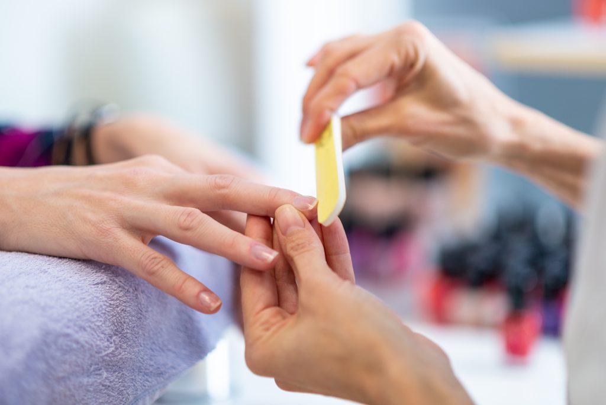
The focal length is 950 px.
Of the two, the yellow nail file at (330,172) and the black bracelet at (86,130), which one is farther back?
the black bracelet
